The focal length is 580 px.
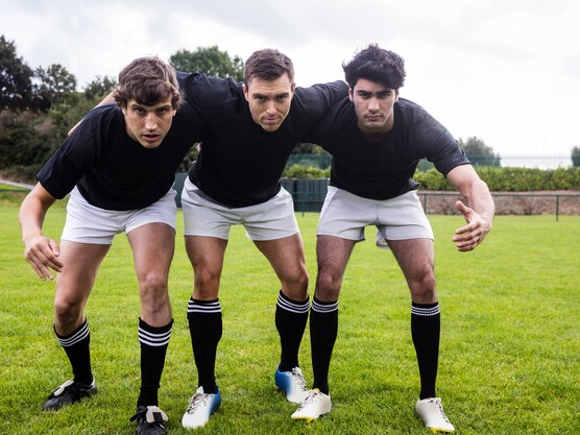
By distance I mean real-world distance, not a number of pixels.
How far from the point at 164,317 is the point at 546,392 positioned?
2769 mm

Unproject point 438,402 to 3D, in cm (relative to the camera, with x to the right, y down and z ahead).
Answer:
(95, 117, 369)

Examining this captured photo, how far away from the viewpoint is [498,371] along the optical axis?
4.63 m

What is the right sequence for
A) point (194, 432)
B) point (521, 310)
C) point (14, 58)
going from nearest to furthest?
point (194, 432), point (521, 310), point (14, 58)

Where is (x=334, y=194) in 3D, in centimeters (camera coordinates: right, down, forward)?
(33, -17, 428)

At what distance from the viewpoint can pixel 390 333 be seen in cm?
581

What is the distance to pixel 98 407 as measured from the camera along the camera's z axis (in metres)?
3.89

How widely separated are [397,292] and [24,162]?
141 ft

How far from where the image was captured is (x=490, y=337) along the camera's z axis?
569 cm

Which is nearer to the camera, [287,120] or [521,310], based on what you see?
[287,120]

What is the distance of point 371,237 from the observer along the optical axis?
1628cm

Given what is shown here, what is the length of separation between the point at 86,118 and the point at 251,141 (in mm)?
1049

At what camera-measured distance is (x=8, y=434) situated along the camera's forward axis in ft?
11.2

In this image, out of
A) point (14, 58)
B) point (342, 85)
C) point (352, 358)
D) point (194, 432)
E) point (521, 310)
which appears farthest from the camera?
point (14, 58)

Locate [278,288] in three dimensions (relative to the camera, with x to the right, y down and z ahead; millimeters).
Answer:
(-170, 1005, 8210)

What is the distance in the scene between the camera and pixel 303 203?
3102 centimetres

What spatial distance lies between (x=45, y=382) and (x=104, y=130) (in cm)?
204

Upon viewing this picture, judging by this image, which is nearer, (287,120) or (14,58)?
(287,120)

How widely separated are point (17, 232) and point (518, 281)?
519 inches

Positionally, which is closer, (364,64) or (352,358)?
(364,64)

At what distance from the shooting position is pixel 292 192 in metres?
31.4

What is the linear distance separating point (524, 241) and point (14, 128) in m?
41.5

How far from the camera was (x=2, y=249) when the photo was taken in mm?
12020
